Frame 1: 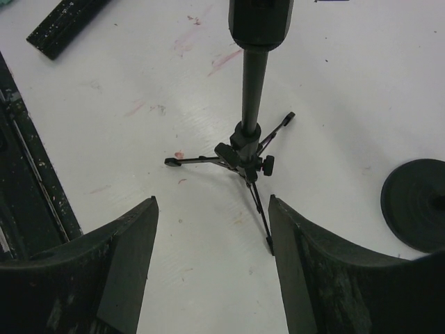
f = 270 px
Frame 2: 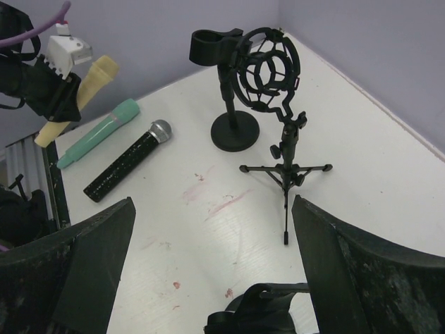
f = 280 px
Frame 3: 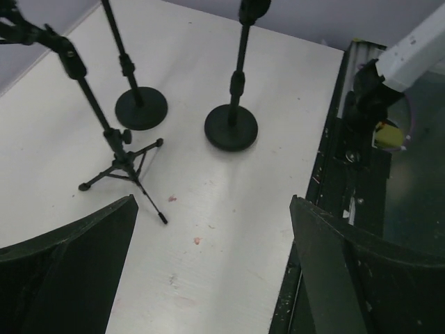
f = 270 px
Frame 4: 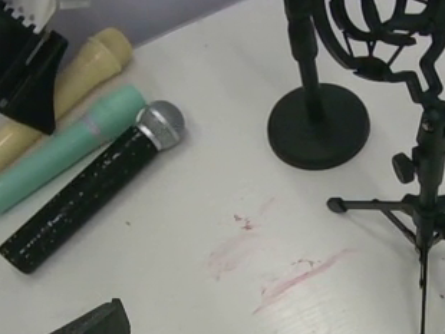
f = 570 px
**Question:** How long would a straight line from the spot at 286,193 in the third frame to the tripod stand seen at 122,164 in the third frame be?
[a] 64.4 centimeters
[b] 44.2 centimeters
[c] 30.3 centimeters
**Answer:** [c]

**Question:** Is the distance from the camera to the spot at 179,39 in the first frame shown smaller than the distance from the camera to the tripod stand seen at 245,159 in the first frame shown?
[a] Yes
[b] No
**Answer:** [b]

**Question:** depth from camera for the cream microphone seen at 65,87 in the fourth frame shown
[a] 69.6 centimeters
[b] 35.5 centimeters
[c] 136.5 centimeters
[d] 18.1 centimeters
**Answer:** [a]

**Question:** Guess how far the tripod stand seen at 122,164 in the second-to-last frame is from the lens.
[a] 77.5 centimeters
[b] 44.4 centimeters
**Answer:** [b]

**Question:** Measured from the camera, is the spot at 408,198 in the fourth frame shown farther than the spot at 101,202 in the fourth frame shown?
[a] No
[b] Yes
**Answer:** [a]

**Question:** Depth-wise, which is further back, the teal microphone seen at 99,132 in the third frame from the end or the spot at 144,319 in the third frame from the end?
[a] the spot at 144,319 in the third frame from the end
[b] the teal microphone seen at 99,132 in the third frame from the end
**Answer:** [b]

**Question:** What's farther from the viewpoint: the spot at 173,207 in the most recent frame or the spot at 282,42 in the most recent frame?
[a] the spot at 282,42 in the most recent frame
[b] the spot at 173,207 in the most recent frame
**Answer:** [a]

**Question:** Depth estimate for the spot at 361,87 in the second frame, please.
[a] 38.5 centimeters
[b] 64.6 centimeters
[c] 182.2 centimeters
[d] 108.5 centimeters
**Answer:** [b]

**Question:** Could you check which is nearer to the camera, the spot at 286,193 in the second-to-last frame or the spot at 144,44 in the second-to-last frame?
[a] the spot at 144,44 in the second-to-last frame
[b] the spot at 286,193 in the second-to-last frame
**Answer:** [b]

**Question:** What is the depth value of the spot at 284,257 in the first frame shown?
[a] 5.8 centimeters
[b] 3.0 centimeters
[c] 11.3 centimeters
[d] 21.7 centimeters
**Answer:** [c]

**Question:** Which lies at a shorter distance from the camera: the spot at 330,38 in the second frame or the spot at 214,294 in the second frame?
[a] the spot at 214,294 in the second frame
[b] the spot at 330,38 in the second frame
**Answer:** [a]

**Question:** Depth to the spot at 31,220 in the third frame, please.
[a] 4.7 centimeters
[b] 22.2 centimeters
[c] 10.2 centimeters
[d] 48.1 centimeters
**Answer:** [d]

